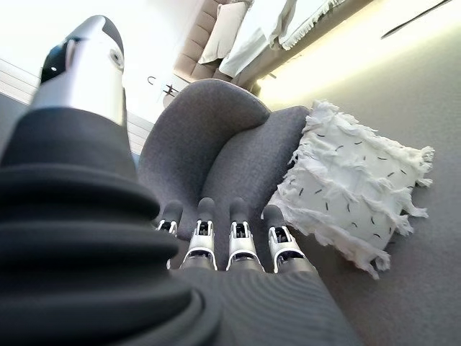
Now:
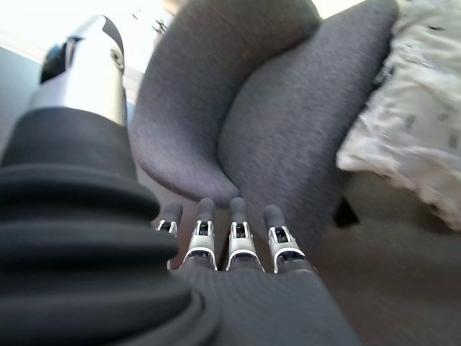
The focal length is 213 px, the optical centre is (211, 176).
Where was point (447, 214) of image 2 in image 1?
[347, 255]
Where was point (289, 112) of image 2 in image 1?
[243, 176]
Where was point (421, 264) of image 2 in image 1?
[343, 297]
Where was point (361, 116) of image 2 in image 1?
[278, 185]
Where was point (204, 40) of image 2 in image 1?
[194, 116]
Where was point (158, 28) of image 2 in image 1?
[167, 90]
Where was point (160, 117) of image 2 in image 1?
[158, 168]
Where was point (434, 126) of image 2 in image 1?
[314, 196]
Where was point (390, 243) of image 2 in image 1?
[324, 278]
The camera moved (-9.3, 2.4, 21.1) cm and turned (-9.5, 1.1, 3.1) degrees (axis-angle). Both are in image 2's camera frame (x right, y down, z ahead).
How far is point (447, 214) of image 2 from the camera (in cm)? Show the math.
In image 1: (347, 255)
Lens distortion: too large to triangulate
Depth by eye ≈ 40.2 cm
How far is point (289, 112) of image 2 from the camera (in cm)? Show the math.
In image 1: (243, 176)
Lens distortion: small
Without the rotation = (243, 176) rotated by (9.5, -1.1, -3.1) degrees = (238, 139)
Disparity in x = 238 - 289 = -51 px
Pixels from centre = 238 - 211 = 27 px
Depth = (focal length * move right - pixels from centre * move ahead) / disparity = (213 * (-9.3) - 27 * 21.1) / (-51) = (-1980.9 - 569.7) / (-51) = -2550.6 / (-51) = 50.0 cm
